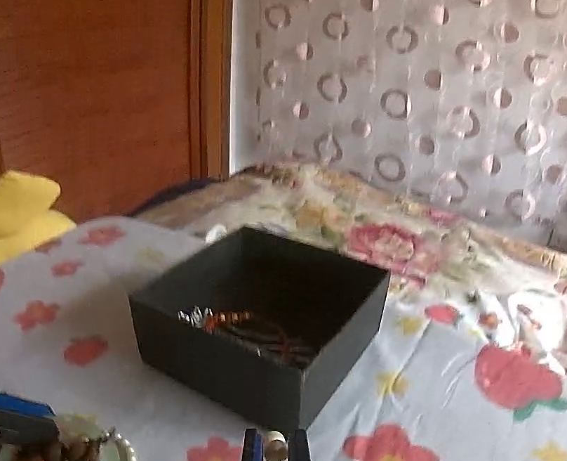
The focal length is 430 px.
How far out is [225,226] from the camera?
1.051 metres

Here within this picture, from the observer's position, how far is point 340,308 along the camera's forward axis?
1.051ft

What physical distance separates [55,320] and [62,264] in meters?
0.105

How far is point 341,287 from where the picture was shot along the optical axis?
31.7 centimetres

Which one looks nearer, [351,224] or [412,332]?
[412,332]

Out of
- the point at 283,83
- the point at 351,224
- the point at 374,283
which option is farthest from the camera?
the point at 283,83

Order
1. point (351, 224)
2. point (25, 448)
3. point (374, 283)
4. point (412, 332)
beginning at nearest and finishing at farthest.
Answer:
point (25, 448) → point (374, 283) → point (412, 332) → point (351, 224)

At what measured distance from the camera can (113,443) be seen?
203mm

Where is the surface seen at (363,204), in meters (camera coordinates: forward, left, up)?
(1.314, -0.241, 0.083)

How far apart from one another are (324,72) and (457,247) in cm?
129.3

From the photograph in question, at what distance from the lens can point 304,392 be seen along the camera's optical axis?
8.25 inches

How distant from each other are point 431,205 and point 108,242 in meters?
1.832

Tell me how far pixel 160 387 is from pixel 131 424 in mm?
35

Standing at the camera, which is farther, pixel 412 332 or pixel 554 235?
pixel 554 235

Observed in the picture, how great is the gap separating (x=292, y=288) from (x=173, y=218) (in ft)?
2.571

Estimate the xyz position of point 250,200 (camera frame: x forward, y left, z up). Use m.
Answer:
(1.212, 0.090, 0.085)

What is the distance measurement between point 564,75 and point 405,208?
1069mm

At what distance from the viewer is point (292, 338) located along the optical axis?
1.026ft

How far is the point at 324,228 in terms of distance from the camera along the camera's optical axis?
3.723 feet

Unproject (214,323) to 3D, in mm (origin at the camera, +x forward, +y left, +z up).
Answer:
(311, 51, -68)

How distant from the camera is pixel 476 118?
180.1 cm

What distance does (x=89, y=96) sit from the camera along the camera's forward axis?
98.7cm

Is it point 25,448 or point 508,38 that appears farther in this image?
point 508,38
